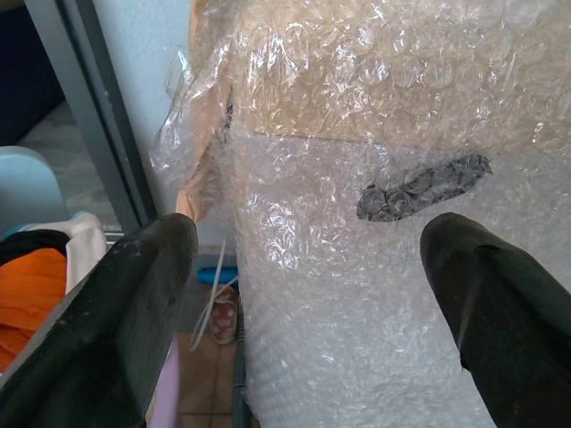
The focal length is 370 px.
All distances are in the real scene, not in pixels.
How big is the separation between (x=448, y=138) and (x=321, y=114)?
0.049 m

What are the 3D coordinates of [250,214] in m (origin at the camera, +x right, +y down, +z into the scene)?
(-0.020, 0.002, 0.185)

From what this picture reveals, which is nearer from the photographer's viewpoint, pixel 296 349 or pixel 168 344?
pixel 168 344

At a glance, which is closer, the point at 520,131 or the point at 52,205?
the point at 520,131

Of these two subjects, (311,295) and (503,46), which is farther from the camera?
(311,295)

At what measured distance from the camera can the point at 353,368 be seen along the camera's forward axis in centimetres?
22.2

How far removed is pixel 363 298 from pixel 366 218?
0.167 feet

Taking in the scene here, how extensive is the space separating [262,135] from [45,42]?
25.66 inches

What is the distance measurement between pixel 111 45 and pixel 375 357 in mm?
711

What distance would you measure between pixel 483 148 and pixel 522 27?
0.041 meters

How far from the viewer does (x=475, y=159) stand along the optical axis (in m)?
0.141

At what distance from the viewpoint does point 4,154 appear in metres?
0.366

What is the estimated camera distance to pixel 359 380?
0.229 metres

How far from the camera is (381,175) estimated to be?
0.149 meters

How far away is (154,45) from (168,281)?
2.326 feet

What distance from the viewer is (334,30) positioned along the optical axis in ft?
0.416

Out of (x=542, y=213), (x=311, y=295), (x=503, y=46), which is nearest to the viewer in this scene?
(x=503, y=46)

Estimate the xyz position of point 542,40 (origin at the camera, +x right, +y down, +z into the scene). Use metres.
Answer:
(0.083, -0.056, 0.119)

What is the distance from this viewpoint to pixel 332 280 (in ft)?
0.609

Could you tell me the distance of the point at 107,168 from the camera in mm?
784

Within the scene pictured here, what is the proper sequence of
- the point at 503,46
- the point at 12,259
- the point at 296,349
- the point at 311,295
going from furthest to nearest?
the point at 12,259 > the point at 296,349 > the point at 311,295 > the point at 503,46

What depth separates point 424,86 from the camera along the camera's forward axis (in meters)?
0.129

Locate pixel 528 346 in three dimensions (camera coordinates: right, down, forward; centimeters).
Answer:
(4.0, 2.3, 6.1)
